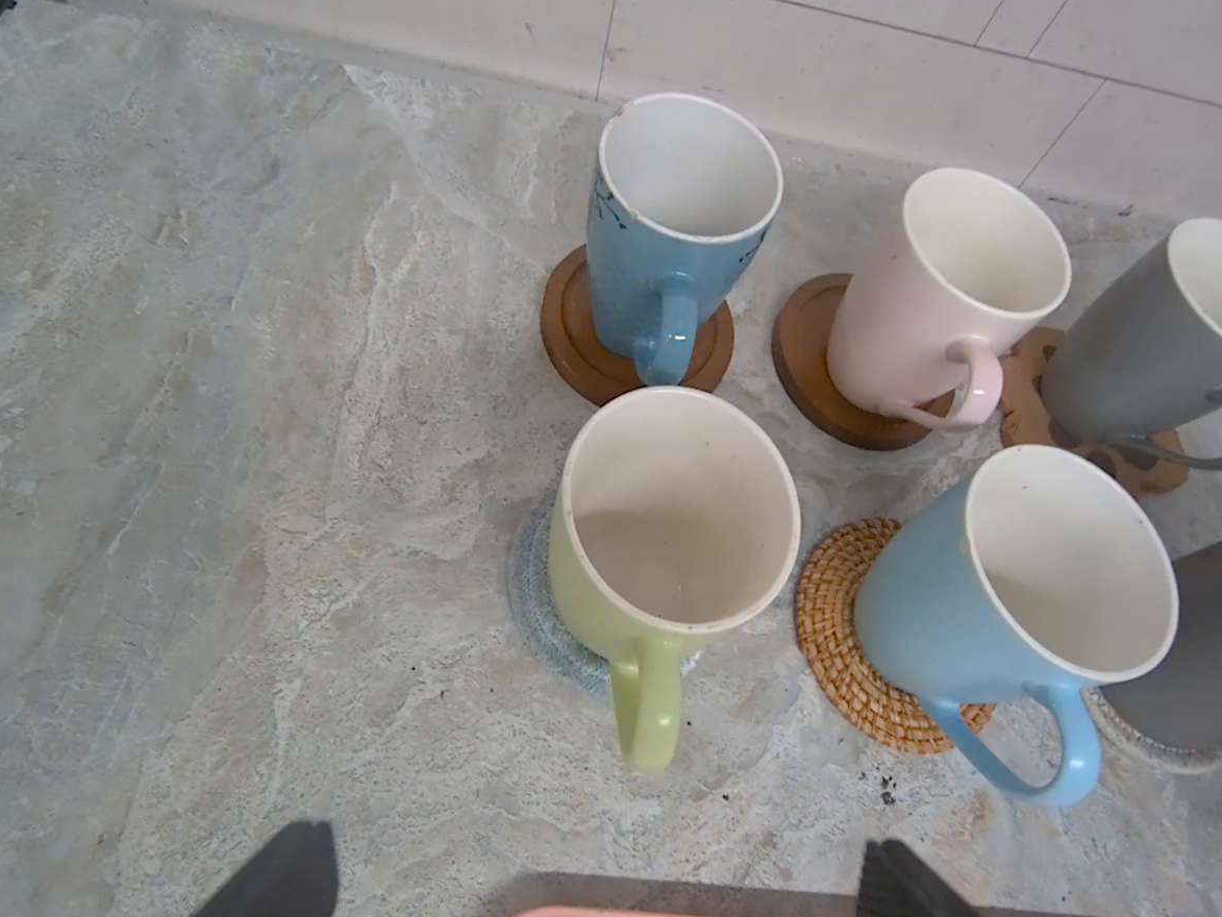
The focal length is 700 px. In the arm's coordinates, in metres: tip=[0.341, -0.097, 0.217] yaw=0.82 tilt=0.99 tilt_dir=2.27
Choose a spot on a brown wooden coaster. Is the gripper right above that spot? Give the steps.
Brown wooden coaster: at (876, 704)
Where the gripper would land: (496, 875)
Error right in the image: about 0.173 m
Error up in the image: about 0.063 m
Image right, in the arm's axes = (cos(yaw), sin(yaw)) = (cos(0.82), sin(0.82)) = (0.682, 0.731)
Image up, in the arm's axes = (-sin(yaw), cos(yaw)) = (-0.731, 0.682)
Move = error right * image right + error up * image up = 0.173 * (0.682, 0.731) + 0.063 * (-0.731, 0.682) = (0.072, 0.169) m
Goal = tip + move = (0.341, -0.097) + (0.072, 0.169) = (0.413, 0.072) m
Length of the move = sqrt(0.072^2 + 0.169^2) = 0.184 m
Lined up (within 0.02 m)? 0.184 >= 0.02, so no
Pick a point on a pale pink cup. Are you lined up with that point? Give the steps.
Pale pink cup: at (953, 240)
Where the gripper would land: (496, 875)
Error right in the image: about 0.203 m
Error up in the image: about 0.253 m
Image right, in the arm's axes = (cos(yaw), sin(yaw)) = (cos(0.82), sin(0.82)) = (0.682, 0.731)
Image up, in the arm's axes = (-sin(yaw), cos(yaw)) = (-0.731, 0.682)
Move = error right * image right + error up * image up = 0.203 * (0.682, 0.731) + 0.253 * (-0.731, 0.682) = (-0.046, 0.321) m
Goal = tip + move = (0.341, -0.097) + (-0.046, 0.321) = (0.295, 0.224) m
Length of the move = sqrt((-0.046)^2 + 0.321^2) = 0.324 m
Lined up (within 0.02 m)? 0.324 >= 0.02, so no
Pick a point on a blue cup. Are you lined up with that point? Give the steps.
Blue cup: at (689, 174)
Where the gripper would land: (496, 875)
Error right in the image: about 0.070 m
Error up in the image: about 0.276 m
Image right, in the arm's axes = (cos(yaw), sin(yaw)) = (cos(0.82), sin(0.82)) = (0.682, 0.731)
Image up, in the arm's axes = (-sin(yaw), cos(yaw)) = (-0.731, 0.682)
Move = error right * image right + error up * image up = 0.070 * (0.682, 0.731) + 0.276 * (-0.731, 0.682) = (-0.154, 0.239) m
Goal = tip + move = (0.341, -0.097) + (-0.154, 0.239) = (0.187, 0.142) m
Length of the move = sqrt((-0.154)^2 + 0.239^2) = 0.284 m
Lined up (within 0.02 m)? 0.284 >= 0.02, so no
